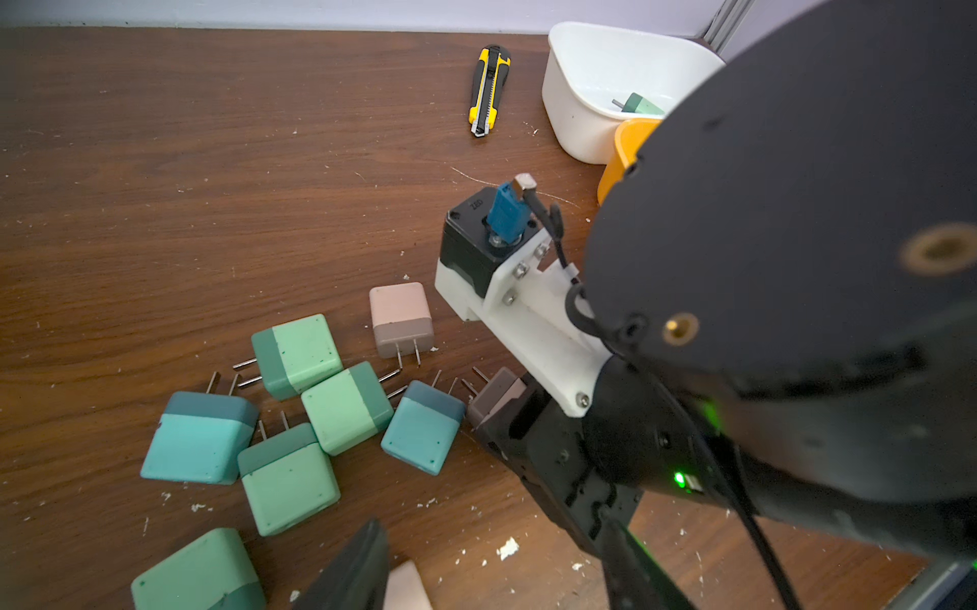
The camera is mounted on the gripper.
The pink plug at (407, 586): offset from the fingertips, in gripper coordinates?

Left: 0.043 metres, down: 0.103 metres, forward: 0.041 metres.

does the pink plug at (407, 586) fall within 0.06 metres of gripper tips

No.

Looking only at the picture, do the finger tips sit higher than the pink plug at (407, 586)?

Yes.

